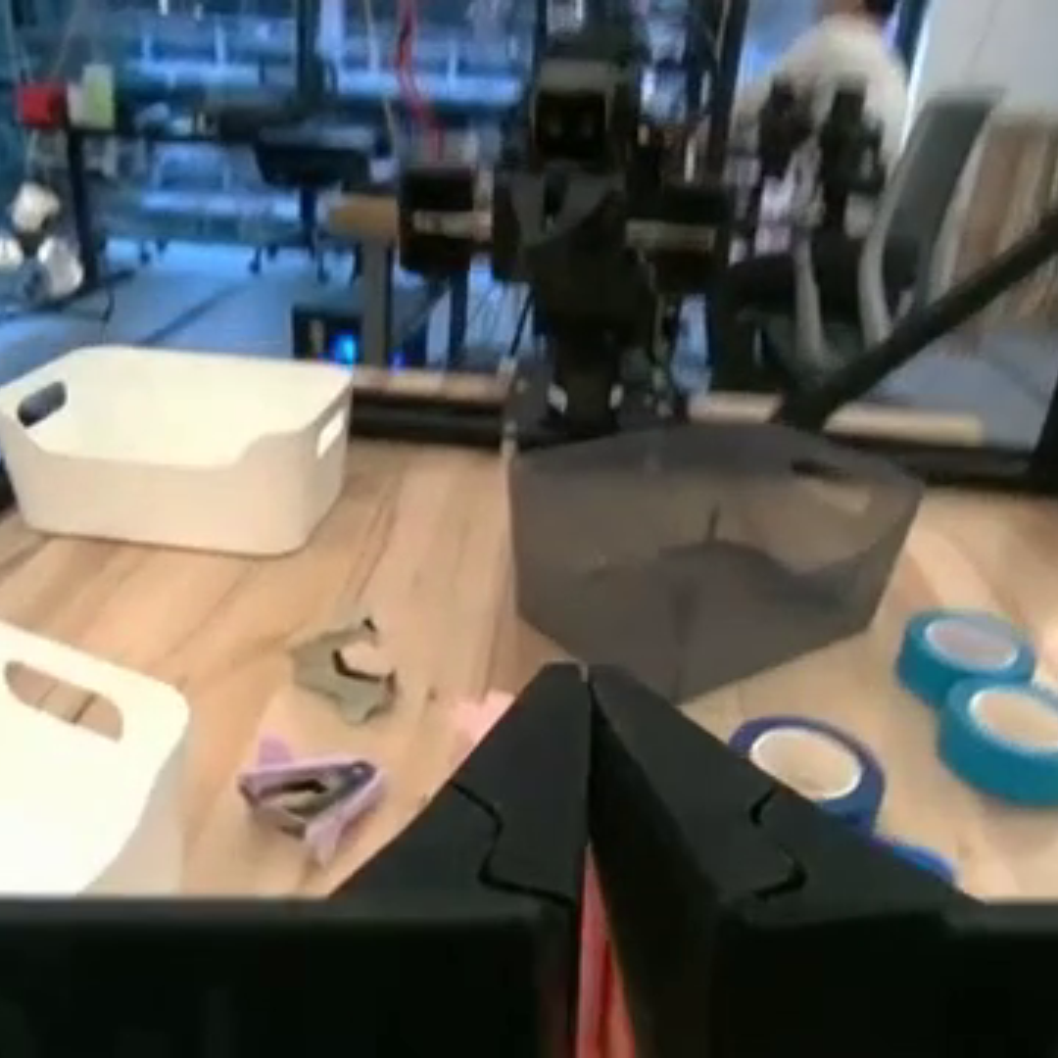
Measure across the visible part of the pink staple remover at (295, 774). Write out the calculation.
Actual size ≈ 4.8 cm
Opposite edges: (260, 746), (355, 821)
Size in the image = √((355 - 260)² + (821 - 746)²) = 121 px
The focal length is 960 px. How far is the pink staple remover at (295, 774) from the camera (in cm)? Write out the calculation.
Depth = focal length × actual size / size in the image = 960 × 4.8 / 121 = 38.1 cm
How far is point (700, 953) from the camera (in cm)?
6.5
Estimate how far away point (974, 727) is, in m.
0.41
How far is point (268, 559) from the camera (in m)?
0.56
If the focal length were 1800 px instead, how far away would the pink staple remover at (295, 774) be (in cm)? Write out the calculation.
Depth = focal length × actual size / size in the image = 1800 × 4.8 / 121 = 71.4 cm
